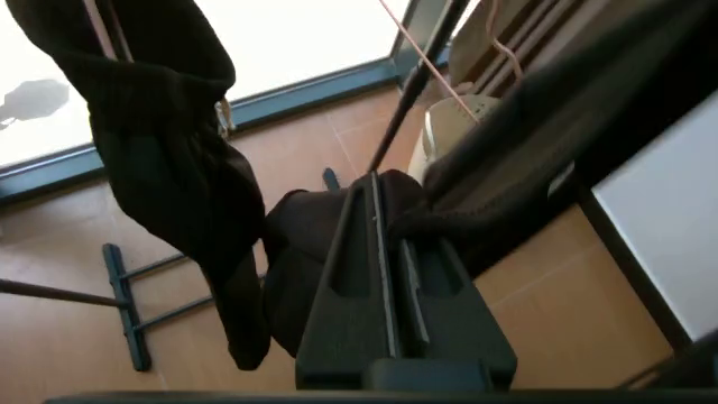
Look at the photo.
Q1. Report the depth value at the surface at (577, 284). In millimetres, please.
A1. The surface at (577, 284) sits about 1320 mm away.

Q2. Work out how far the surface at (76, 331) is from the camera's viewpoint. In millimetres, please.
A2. Close to 1039 mm.

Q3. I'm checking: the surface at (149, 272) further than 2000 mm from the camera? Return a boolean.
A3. false

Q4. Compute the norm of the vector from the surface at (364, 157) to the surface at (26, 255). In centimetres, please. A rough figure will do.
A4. Approximately 113 cm.

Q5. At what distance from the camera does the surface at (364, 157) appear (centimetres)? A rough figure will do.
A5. Depth: 139 cm.

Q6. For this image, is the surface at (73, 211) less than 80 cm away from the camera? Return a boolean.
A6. false

